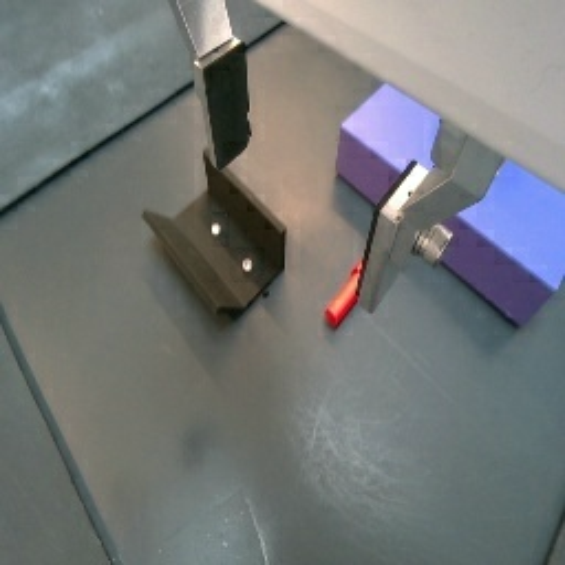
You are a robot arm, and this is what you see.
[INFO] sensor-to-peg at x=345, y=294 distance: 32 centimeters.
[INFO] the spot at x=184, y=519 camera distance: 26 centimeters.
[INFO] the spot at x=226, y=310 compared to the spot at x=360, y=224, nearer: The spot at x=226, y=310.
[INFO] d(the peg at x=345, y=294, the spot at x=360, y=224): 9 centimeters.
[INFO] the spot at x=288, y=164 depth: 43 centimeters.
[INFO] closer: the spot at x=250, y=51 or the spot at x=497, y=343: The spot at x=497, y=343.
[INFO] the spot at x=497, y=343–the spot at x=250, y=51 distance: 45 centimeters.
